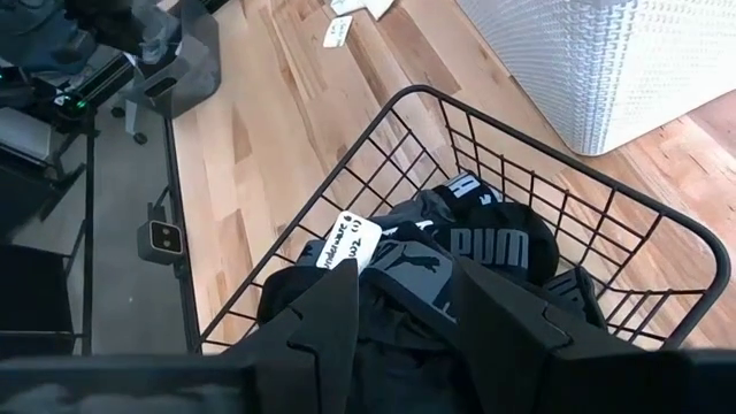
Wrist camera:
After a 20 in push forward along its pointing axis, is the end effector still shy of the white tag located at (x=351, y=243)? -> Nope
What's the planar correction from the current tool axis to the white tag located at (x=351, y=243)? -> Go 29 mm to the left and 66 mm down.
